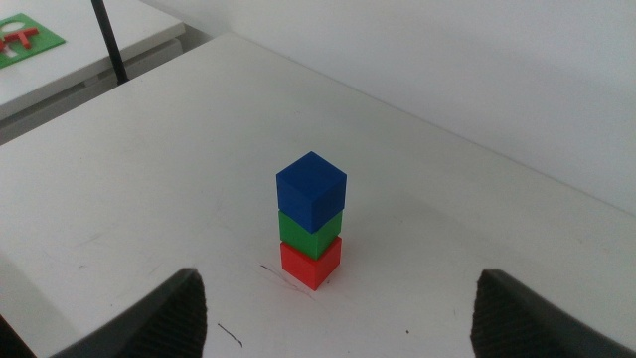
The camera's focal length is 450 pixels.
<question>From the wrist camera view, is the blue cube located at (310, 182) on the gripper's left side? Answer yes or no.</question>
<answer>yes</answer>
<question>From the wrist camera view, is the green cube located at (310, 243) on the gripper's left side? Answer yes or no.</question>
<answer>yes</answer>
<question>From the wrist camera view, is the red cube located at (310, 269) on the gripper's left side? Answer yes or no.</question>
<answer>yes</answer>
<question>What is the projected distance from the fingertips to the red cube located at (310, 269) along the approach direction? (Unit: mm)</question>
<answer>326 mm</answer>
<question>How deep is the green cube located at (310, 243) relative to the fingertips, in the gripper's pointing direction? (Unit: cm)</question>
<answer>30.8 cm</answer>
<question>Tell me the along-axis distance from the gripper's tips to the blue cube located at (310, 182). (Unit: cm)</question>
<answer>29.7 cm</answer>
